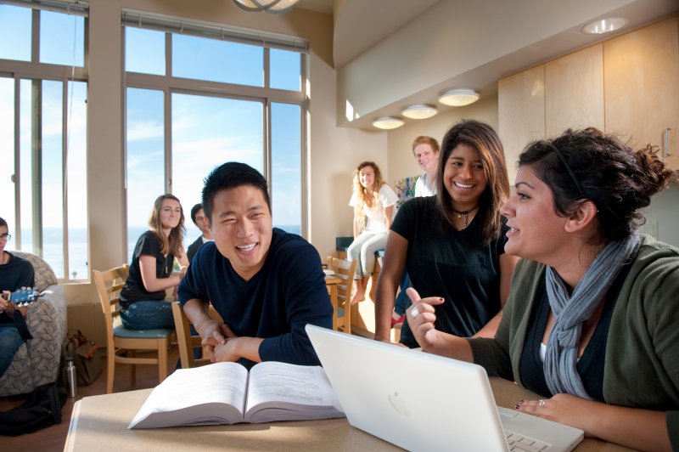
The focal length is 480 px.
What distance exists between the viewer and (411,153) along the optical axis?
18.1 ft

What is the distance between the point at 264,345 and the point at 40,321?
8.88 feet

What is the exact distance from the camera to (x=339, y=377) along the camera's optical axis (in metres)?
0.81

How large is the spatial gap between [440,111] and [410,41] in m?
0.82

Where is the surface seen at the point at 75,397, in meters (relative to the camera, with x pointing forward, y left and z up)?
(3.36, 1.85, -1.19)

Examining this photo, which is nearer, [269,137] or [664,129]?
[664,129]

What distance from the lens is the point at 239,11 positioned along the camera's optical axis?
206 inches

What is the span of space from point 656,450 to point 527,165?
0.61m

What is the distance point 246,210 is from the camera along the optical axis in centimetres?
137

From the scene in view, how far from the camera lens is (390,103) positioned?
4.62m

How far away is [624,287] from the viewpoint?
0.91 meters

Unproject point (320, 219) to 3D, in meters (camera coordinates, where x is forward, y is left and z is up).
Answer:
(5.67, 0.23, 0.08)

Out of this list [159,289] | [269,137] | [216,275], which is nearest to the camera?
[216,275]

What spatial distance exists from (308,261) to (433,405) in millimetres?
782

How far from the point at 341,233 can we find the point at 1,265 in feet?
11.1

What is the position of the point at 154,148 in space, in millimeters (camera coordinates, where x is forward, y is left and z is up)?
(5039, 1944, 814)

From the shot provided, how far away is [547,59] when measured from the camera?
3365 millimetres

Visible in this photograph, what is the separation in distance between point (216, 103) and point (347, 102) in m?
1.46

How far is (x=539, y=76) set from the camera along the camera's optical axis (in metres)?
3.41

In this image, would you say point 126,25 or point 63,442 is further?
point 126,25

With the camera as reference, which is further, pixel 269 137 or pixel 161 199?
pixel 269 137

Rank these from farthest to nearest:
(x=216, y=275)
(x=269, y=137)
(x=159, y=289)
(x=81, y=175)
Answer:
(x=269, y=137), (x=81, y=175), (x=159, y=289), (x=216, y=275)

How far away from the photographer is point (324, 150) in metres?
5.66
